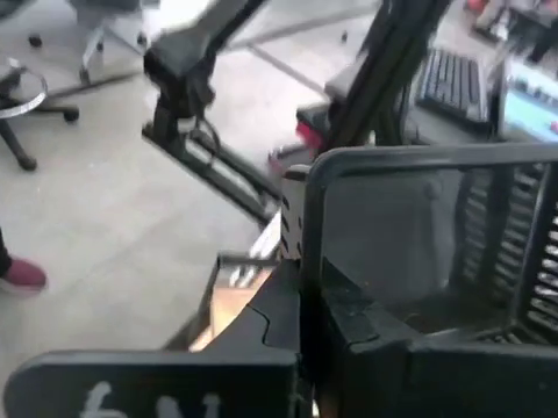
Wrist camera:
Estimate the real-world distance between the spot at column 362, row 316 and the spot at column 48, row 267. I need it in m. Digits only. 1.531
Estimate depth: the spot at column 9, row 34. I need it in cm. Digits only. 226.3
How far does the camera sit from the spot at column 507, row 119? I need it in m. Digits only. 0.737
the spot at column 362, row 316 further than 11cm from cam nope
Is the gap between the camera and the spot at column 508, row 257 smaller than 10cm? nope
